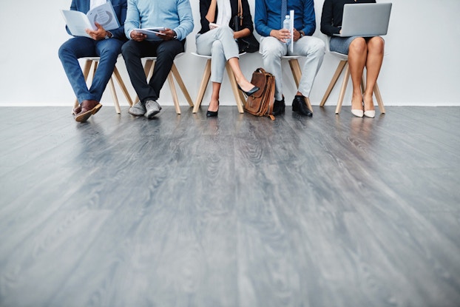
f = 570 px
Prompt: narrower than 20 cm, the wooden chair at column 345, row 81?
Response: No

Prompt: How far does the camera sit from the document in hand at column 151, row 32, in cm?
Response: The depth is 372.3 cm.

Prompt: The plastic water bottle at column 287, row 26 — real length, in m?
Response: Best guess, 0.202 m.

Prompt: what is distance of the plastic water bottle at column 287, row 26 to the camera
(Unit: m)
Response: Looks like 3.868 m.

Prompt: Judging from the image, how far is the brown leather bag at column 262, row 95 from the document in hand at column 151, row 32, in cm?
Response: Looks like 83.4 cm.

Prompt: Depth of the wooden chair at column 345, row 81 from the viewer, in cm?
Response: That's 397.2 cm.

